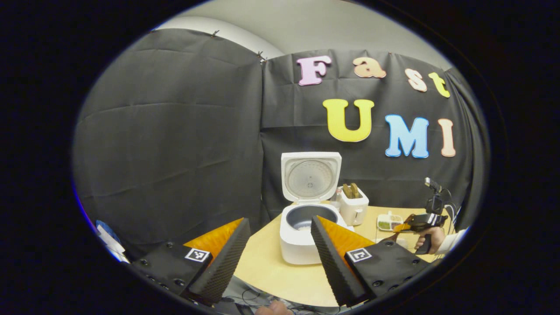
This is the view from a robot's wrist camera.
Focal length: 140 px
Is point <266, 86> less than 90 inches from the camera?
Yes.
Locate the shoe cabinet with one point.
No shoe cabinet visible.
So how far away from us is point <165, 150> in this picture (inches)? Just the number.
21.2
